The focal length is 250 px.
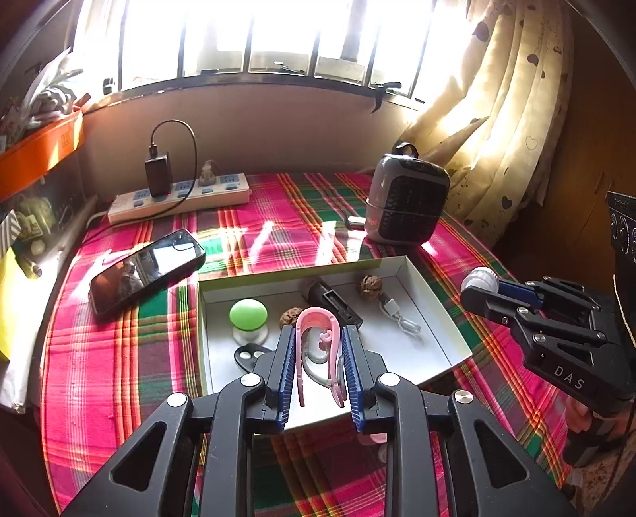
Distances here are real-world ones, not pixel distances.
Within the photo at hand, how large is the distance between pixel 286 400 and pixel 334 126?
0.567 m

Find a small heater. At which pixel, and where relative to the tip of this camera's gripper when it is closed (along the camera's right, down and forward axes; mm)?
[405, 199], offset (117, -130, 174)

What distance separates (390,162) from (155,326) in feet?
1.102

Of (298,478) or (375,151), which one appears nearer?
(298,478)

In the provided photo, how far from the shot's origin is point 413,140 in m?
0.506

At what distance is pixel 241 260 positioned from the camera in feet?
0.957

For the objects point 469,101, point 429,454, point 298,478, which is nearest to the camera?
point 429,454

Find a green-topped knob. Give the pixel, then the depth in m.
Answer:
(249,316), 0.202 m

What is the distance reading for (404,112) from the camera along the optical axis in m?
0.511

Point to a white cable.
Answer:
(401, 318)

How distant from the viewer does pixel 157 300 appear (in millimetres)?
229

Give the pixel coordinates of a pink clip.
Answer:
(334, 358)

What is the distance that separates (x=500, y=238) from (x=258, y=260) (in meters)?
1.006

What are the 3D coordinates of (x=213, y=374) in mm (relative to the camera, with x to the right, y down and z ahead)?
(-92, 91, 187)

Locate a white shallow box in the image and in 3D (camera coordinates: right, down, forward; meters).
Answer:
(433, 302), at (0.129, 0.036, 0.252)

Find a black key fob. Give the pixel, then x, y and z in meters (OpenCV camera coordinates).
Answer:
(249, 356), at (-0.057, 0.071, 0.188)

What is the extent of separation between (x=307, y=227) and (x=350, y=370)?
0.981 ft

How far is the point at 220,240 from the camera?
1.025ft

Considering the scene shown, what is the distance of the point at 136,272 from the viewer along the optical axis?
0.237 metres

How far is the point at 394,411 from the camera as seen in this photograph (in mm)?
63

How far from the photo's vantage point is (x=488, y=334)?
0.266 meters

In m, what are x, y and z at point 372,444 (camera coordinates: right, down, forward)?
(0.042, 0.134, 0.151)

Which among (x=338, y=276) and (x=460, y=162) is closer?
(x=338, y=276)
